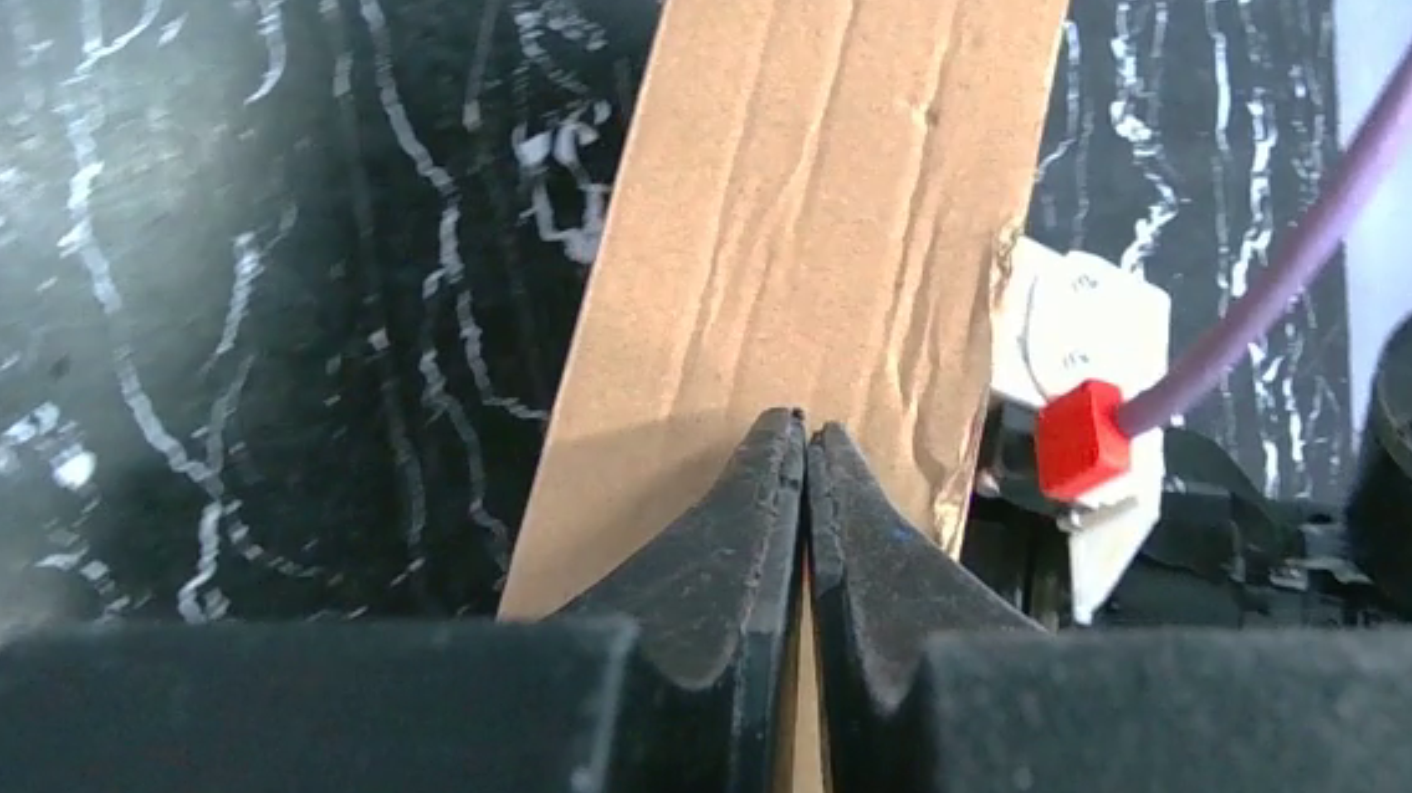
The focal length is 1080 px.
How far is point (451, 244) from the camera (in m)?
0.280
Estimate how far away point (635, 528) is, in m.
0.144
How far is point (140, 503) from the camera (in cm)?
23.3
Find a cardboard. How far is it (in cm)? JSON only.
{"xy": [821, 190], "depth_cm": 15.3}
